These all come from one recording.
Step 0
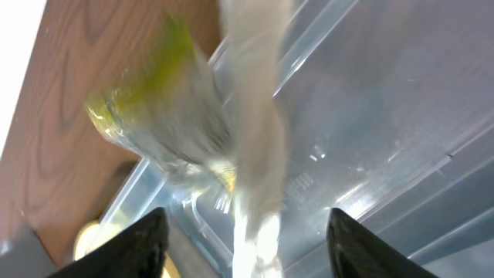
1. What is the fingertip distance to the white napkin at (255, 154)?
It measures 12.3 cm.
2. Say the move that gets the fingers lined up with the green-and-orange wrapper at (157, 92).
Jog 9.0 cm to the left and 0.8 cm up.
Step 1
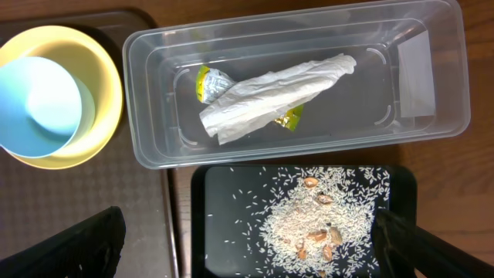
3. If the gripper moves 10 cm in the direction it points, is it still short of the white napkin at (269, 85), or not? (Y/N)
Y
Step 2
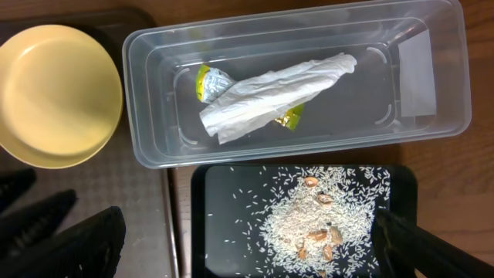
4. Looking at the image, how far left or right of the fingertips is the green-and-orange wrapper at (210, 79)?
It's 4.4 cm to the left.
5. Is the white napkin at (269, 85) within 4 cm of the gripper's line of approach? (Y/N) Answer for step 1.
Y
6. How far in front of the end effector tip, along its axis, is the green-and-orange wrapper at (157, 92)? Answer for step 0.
17.9 cm more.
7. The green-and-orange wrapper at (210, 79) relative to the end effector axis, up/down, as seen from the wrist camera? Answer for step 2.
Jog 0.8 cm up.
